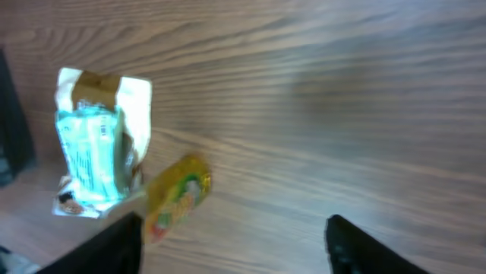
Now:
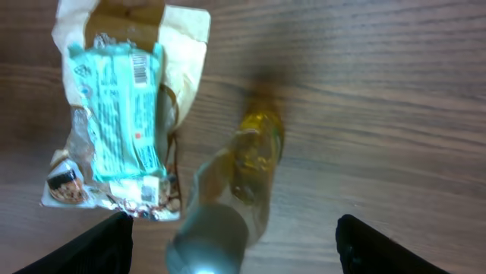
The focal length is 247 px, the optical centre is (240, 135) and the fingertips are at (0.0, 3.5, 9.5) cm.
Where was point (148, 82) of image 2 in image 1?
[108, 136]
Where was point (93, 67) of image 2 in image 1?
[71, 126]
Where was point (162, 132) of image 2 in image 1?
[123, 170]
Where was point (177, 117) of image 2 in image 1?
[136, 157]
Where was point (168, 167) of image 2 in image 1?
[132, 192]
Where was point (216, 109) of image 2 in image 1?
[163, 151]
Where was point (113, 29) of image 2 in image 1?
[89, 95]
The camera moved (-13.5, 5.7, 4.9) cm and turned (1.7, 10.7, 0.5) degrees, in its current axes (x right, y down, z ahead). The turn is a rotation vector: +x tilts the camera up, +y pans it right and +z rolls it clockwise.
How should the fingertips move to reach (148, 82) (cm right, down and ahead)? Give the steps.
Same point in image 1: (108, 136)
Lens distortion: small
With the camera's turn undone = (108, 136) rotated by (-1.7, -10.7, -0.5) degrees = (41, 145)
Parallax in x = 41 - 148 = -107 px
Pixels from centre = 41 - 240 = -199 px
Depth = (focal length · move right - pixels from centre · move ahead) / parallax = (247 · (-13.5) - (-199) · 4.9) / (-107) = (-3334.5 - (-975.1)) / (-107) = -2359.4 / (-107) = 22.1 cm
Right of the camera = (x - centre x) · depth / focal length = (148 - 240) · 22.1 / 247 = -8.2 cm
Down from the camera = (y - centre y) · depth / focal length = (82 - 135) · 22.1 / 247 = -4.7 cm
Offset = (right, down, depth) - fingertips = (-8.2, -4.7, 22.1) - (0.0, 3.5, 9.5) = (-8.2, -8.2, 12.6) cm
If I closed now, would that point be between the fingertips? no
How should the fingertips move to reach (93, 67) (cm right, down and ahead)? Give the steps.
Same point in image 1: (71, 126)
Lens distortion: small
With the camera's turn undone = (71, 126) rotated by (-1.7, -10.7, -0.5) degrees = (-8, 134)
Parallax in x = -8 - 93 = -101 px
Pixels from centre = -8 - 240 = -248 px
Depth = (focal length · move right - pixels from centre · move ahead) / parallax = (247 · (-13.5) - (-248) · 4.9) / (-101) = (-3334.5 - (-1215.2)) / (-101) = -2119.3 / (-101) = 21.0 cm
Right of the camera ≈ -12.8 cm
Down from the camera ≈ -5.8 cm
Offset = (right, down, depth) - fingertips = (-12.8, -5.8, 21.0) - (0.0, 3.5, 9.5) = (-12.8, -9.3, 11.5) cm
If I closed now, would that point be between the fingertips? no
